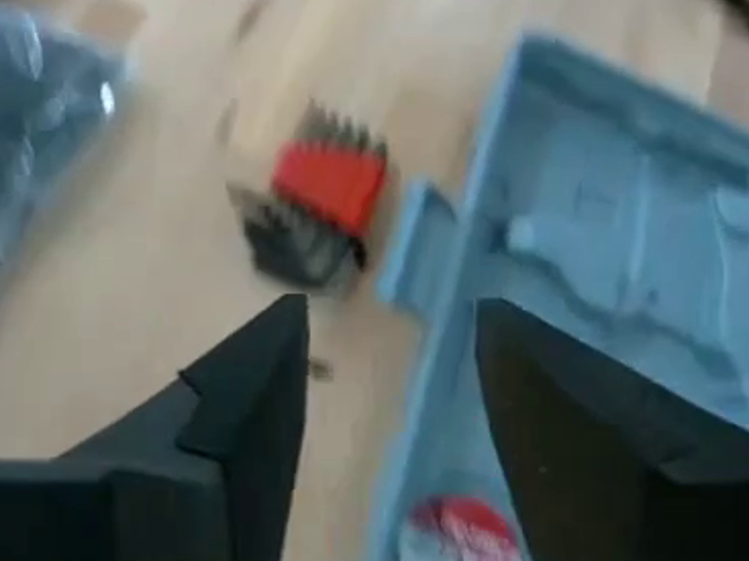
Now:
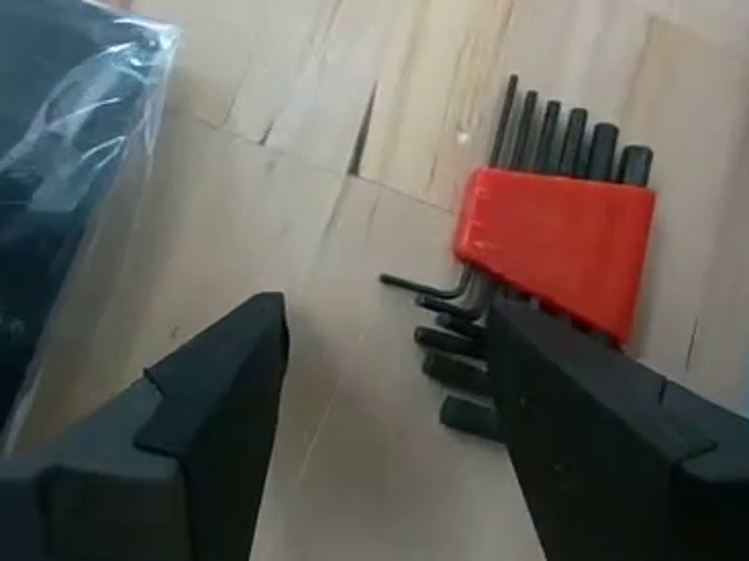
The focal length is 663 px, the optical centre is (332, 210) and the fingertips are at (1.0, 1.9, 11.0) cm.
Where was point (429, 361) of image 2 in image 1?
[248, 228]
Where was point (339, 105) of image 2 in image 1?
[221, 105]
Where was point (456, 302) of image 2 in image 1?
[267, 202]
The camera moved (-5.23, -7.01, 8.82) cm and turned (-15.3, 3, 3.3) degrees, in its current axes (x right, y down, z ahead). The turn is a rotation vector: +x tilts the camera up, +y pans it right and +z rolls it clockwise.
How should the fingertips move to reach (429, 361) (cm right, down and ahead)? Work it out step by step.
In image 1: (248, 228)
Lens distortion: small
With the camera's turn undone = (248, 228) rotated by (15.3, -3, -3.3) degrees = (205, 53)
Shift in y = 53 − 361 = -308 px
Pixels from centre = 53 − 210 = -157 px
Depth = (focal length × move down − pixels from centre × move ahead) / shift = (663 × (-7.01) − (-157) × 8.82) / (-308) = (-4647.63 − (-1384.74)) / (-308) = -3262.89 / (-308) = 10.6 cm
Right of the camera = (x − centre x) × depth / focal length = (429 − 332) × 10.6 / 663 = 1.6 cm
Down from the camera = (y − centre y) × depth / focal length = (361 − 210) × 10.6 / 663 = 2.4 cm
From the fingertips = (right, down, depth) − fingertips = (1.6, 2.4, 10.6) − (1.0, 1.9, 11.0) = (0.6, 0.5, -0.4) cm
Between the fingers? yes
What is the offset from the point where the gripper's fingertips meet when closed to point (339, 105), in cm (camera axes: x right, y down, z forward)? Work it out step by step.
In image 1: (221, 105)
Lens distortion: small
With the camera's turn undone = (221, 105) rotated by (15.3, -3, -3.3) degrees = (162, -83)
Shift in y = -83 − 105 = -188 px
Pixels from centre = -83 − 210 = -293 px
Depth = (focal length × move down − pixels from centre × move ahead) / shift = (663 × (-7.01) − (-293) × 8.82) / (-188) = (-4647.63 − (-2584.26)) / (-188) = -2063.37 / (-188) = 11.0 cm
Right of the camera = (x − centre x) × depth / focal length = (339 − 332) × 11.0 / 663 = 0.1 cm
Down from the camera = (y − centre y) × depth / focal length = (105 − 210) × 11.0 / 663 = -1.7 cm
From the fingertips = (right, down, depth) − fingertips = (0.1, -1.7, 11.0) − (1.0, 1.9, 11.0) = (-0.9, -3.6, 0.0) cm
Between the fingers? no
